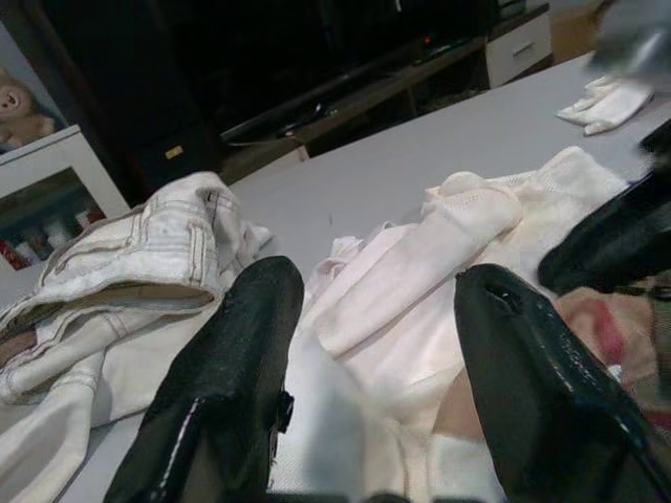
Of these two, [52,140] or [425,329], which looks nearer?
[425,329]

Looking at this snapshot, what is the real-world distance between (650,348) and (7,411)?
38.0cm

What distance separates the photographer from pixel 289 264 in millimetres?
98

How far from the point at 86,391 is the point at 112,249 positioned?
4.56 inches

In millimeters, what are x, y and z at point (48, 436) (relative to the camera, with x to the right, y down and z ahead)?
(-191, 122, 277)

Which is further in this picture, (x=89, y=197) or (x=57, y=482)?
(x=89, y=197)

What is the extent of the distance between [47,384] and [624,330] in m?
0.361

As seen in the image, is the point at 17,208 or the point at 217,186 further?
the point at 17,208

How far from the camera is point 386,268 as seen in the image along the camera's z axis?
0.837 feet

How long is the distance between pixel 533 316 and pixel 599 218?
173 millimetres

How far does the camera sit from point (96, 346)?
1.058ft

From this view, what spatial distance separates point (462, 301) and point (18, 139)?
155.6 cm

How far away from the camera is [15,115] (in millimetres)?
1236

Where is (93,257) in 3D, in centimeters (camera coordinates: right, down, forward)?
(-20.4, 0.4, 35.1)

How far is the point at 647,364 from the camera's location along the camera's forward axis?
15.3cm

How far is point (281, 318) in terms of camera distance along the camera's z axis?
0.265 feet

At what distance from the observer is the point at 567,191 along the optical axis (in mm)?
277

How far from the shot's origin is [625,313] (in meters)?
0.165

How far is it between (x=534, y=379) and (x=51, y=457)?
1.063 feet

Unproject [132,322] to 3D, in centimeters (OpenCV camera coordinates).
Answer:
(-16.4, 5.6, 33.5)

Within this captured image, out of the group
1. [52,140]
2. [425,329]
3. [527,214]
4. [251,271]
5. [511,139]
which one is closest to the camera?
[251,271]

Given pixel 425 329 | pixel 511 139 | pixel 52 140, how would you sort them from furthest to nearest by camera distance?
pixel 52 140
pixel 511 139
pixel 425 329

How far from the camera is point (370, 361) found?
0.214m
